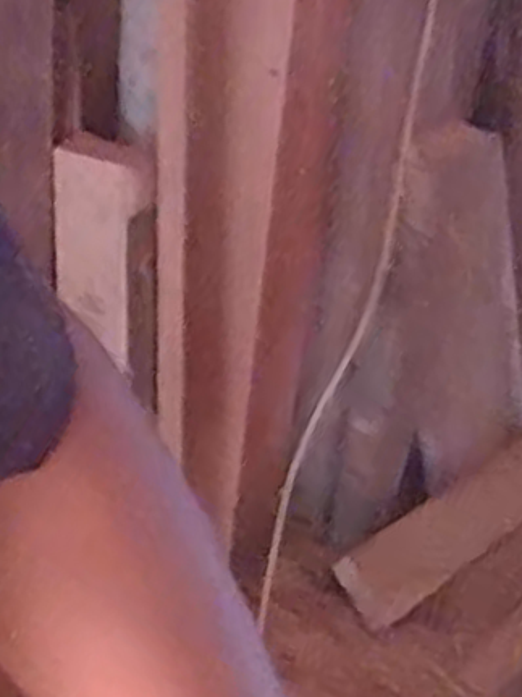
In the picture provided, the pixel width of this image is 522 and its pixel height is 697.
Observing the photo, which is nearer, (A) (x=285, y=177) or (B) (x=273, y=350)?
(A) (x=285, y=177)

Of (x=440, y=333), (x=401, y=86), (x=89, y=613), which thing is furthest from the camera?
(x=440, y=333)

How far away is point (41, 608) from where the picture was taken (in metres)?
0.311

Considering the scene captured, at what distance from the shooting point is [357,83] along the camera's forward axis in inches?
45.61

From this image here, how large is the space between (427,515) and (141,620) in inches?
50.63

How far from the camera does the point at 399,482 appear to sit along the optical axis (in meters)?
1.579

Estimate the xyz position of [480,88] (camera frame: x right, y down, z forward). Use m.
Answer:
(0.266, -0.316, 1.334)

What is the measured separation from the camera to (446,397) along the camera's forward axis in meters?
1.685

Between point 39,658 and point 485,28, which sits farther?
point 485,28

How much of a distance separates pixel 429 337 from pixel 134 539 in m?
1.307

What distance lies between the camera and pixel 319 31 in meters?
1.092

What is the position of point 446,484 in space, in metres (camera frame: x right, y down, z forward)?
(0.268, 0.196, 1.608)

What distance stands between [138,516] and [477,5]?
1.023 metres

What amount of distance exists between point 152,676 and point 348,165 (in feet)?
3.307

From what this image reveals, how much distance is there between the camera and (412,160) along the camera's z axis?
1.211m

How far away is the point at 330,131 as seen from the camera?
125.8 centimetres

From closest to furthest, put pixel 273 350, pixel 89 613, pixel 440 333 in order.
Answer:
pixel 89 613 < pixel 273 350 < pixel 440 333

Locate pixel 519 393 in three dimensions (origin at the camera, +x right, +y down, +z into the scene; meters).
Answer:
(0.395, 0.069, 1.699)

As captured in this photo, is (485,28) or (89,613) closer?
(89,613)

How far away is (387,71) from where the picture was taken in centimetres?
109.7

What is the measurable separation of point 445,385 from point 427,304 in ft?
0.577

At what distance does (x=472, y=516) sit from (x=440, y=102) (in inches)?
23.31

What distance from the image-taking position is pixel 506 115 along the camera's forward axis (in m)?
1.371
